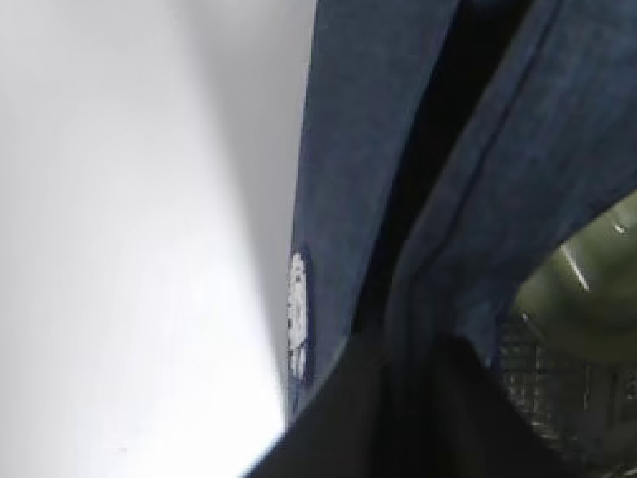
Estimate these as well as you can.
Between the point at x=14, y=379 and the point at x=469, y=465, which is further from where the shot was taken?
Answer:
point at x=14, y=379
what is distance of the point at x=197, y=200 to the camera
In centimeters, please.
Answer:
32
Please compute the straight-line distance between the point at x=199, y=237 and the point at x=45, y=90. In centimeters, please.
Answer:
8
